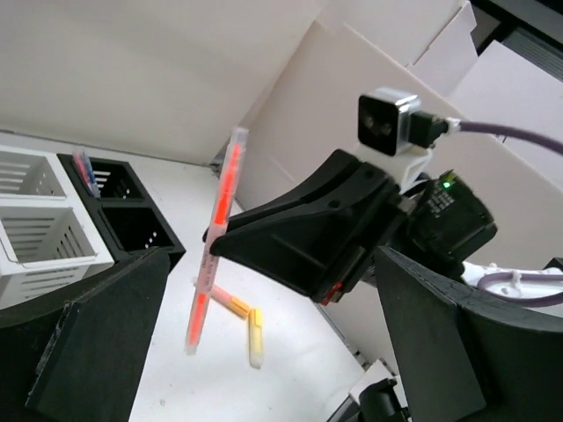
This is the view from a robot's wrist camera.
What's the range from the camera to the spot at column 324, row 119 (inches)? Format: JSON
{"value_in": 36.0}
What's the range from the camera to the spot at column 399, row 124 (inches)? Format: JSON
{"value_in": 9.3}
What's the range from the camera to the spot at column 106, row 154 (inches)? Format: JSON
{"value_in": 29.8}
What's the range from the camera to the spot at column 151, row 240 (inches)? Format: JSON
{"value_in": 19.6}
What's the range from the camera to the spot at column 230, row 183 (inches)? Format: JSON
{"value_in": 7.4}
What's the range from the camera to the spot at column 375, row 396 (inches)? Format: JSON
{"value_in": 20.2}
